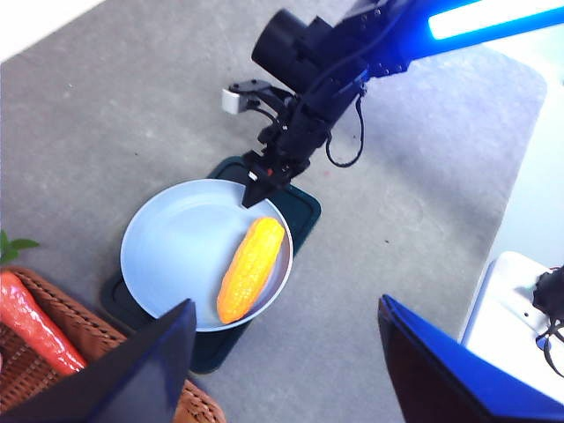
Q1. Determine whether the wicker basket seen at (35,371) is within 30 centimetres of the end-effector fingertips.
A1. nope

Q2. Distance from the jaw tips to the flat black tray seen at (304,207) along the approach axis (cm)?
A2. 43

Q3. lateral offset of the orange-yellow corn from the gripper fingers (cm)? Count right as positive.
A3. -4

Q4. Determine the axial distance between the fingertips and the orange-yellow corn. Use cm.
A4. 31

Q5. Tell me the along-axis distance from the gripper's tips to the light blue plate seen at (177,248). Use cm.
A5. 36

Q6. The carrot: how do the jaws need to move on all three axes to get there (cm)? Count right and up and forward as positive.
A6. [-25, -17, +22]

Q7. Right or left: which way to slide the gripper toward the light blue plate?
A7. left

